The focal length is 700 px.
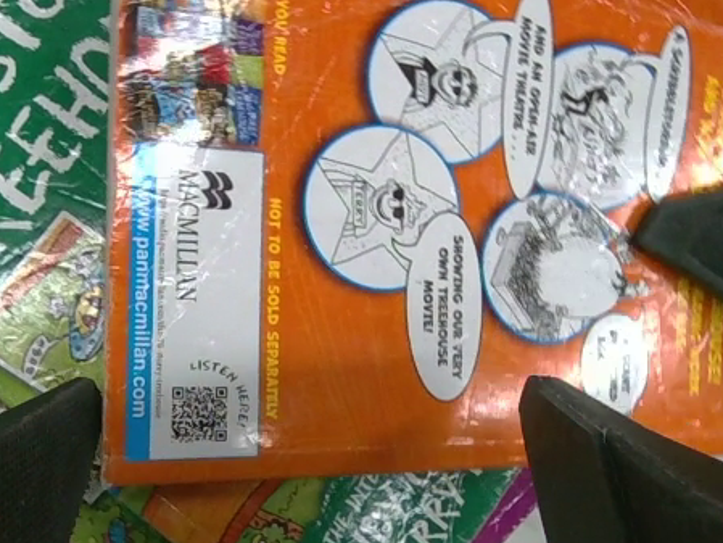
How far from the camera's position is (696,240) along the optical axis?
0.597 feet

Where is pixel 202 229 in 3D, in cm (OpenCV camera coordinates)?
(-3.4, -0.9, 14.9)

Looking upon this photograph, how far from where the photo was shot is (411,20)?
161mm

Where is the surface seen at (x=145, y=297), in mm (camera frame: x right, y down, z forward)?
(-45, 6, 145)

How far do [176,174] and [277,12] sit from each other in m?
0.042

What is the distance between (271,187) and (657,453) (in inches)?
3.69

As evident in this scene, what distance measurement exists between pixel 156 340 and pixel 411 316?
5.8cm

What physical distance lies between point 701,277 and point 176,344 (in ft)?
0.437

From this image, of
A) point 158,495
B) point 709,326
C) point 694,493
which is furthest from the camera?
point 709,326

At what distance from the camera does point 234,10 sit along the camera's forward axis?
0.151 m

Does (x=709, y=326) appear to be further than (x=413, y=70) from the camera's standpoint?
Yes

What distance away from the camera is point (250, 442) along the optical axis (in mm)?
152

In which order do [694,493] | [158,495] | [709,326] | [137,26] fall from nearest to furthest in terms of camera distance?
[694,493] < [137,26] < [158,495] < [709,326]

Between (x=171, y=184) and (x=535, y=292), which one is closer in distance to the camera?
(x=171, y=184)

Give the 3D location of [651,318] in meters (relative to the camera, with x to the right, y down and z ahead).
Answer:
(0.076, 0.012, 0.185)

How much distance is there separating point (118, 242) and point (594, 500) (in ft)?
0.337

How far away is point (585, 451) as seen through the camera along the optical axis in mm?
112

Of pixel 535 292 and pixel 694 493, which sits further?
pixel 535 292

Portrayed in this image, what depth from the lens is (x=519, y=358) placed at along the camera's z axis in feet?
0.570

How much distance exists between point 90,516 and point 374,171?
115 millimetres

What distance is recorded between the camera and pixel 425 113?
163 mm

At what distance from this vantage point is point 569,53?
0.172m

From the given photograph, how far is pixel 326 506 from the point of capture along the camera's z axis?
7.06 inches
